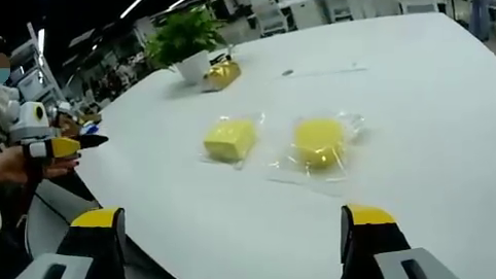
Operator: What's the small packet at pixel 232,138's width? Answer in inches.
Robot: 4.0
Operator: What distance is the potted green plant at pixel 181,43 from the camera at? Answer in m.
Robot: 0.841
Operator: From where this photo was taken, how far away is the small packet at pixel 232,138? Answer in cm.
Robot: 39.5
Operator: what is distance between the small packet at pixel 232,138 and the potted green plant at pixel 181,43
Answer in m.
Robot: 0.593
